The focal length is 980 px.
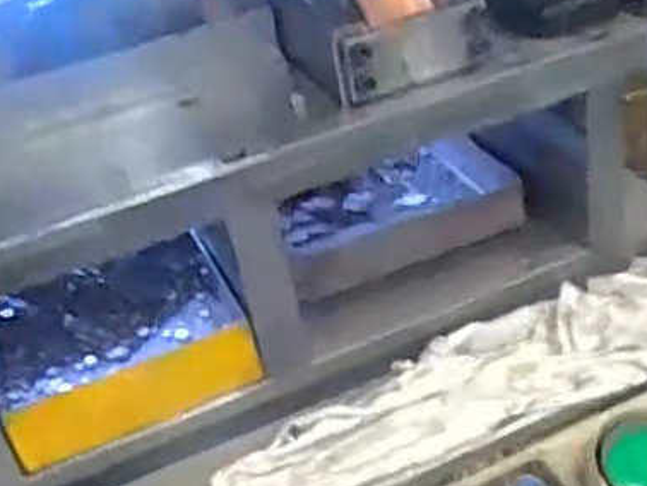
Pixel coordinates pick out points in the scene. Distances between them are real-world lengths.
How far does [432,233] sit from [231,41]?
0.821ft

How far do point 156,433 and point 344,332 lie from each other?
0.600ft

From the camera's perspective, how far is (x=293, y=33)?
33.18 inches

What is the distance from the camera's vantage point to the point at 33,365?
889 millimetres

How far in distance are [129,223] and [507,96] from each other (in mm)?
327

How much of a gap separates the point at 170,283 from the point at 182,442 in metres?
0.190

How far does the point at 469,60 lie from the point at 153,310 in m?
0.378

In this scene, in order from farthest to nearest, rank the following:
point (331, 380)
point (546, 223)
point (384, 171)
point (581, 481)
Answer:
point (384, 171) > point (546, 223) > point (331, 380) > point (581, 481)

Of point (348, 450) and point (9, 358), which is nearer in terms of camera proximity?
point (348, 450)

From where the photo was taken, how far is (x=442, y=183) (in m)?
1.034

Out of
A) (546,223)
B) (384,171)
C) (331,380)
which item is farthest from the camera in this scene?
(384,171)

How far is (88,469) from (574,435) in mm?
392

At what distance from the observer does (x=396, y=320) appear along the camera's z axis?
87.8 cm

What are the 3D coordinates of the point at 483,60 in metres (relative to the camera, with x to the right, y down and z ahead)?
(0.128, -0.146, 0.781)

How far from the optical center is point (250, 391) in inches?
31.82

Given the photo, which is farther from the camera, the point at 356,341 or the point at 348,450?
the point at 356,341

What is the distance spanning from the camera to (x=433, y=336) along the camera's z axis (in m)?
0.848

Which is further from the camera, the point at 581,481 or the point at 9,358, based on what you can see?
the point at 9,358

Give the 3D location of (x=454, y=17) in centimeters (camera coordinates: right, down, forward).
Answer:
(9.9, -17.0, 74.0)

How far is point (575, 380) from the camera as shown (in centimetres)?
78.1

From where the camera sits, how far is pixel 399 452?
0.756m

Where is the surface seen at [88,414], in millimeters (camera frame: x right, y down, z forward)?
(-187, 137, 783)

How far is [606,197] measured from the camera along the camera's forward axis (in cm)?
88.8
